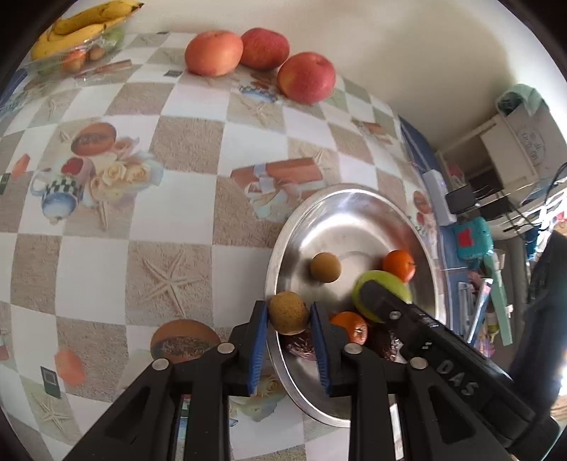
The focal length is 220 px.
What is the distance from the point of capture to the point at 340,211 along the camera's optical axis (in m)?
0.21

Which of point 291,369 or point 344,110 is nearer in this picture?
point 291,369

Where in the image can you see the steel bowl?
(283, 248)

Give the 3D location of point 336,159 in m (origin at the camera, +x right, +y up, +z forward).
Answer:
(0.057, 0.104, 0.234)

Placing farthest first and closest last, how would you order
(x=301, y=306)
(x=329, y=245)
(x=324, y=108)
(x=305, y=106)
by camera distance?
(x=324, y=108)
(x=305, y=106)
(x=329, y=245)
(x=301, y=306)

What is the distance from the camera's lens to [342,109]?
0.985ft

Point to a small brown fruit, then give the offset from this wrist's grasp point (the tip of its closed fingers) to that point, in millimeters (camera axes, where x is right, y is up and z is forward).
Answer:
[325, 267], offset (32, 20, 46)

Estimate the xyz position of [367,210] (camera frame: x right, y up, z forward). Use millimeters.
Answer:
(87, 42, 222)

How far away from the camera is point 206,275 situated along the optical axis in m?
0.15

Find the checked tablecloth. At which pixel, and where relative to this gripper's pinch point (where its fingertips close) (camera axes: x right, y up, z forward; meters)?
[177, 198], offset (-0.086, 0.075, 0.023)

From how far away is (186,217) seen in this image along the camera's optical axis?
154 mm

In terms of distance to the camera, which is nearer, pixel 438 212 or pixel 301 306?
pixel 301 306

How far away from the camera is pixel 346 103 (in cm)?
31.0

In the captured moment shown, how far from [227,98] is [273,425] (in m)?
0.32

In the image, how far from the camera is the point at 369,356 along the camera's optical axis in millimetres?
71

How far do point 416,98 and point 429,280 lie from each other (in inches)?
17.61

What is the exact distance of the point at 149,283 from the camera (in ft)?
0.43

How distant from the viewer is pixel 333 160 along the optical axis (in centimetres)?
23.2

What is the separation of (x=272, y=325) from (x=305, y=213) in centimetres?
8.7

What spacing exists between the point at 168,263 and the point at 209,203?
5.7 cm
